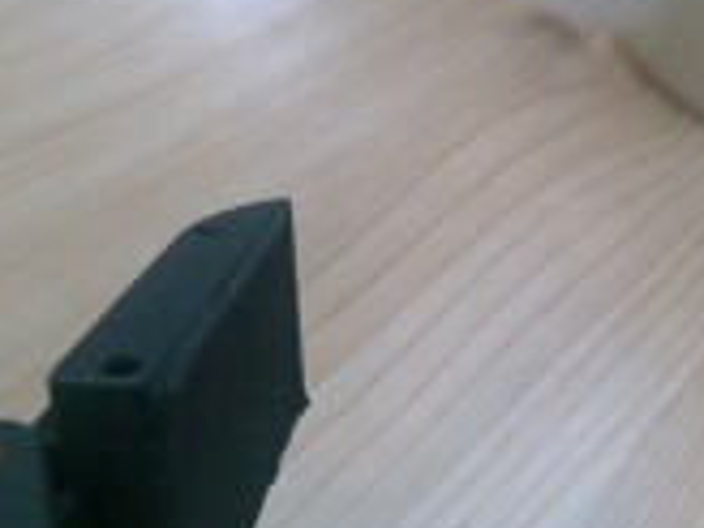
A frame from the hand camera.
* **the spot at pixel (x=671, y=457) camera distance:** 19.3 centimetres
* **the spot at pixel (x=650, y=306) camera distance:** 21.6 centimetres
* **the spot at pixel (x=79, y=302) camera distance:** 22.9 centimetres
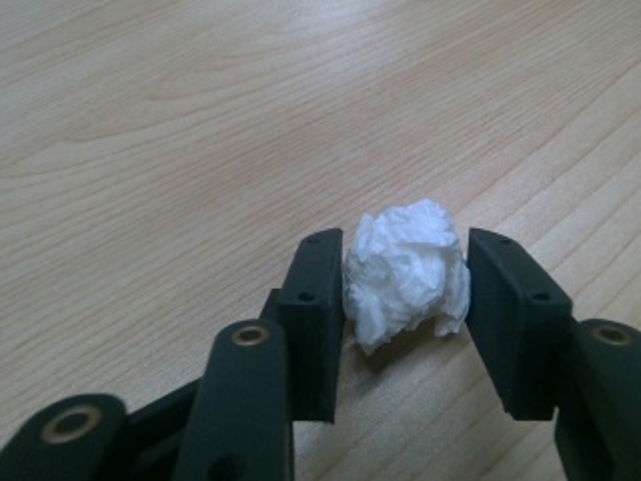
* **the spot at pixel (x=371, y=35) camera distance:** 17.0 centimetres
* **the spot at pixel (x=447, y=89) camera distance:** 15.4 centimetres
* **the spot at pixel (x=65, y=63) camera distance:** 17.7 centimetres
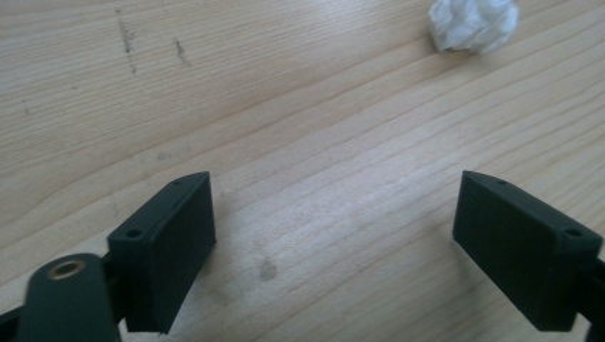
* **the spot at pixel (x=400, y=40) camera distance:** 15.0 centimetres
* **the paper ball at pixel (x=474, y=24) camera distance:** 12.0 centimetres
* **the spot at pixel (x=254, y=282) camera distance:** 10.6 centimetres
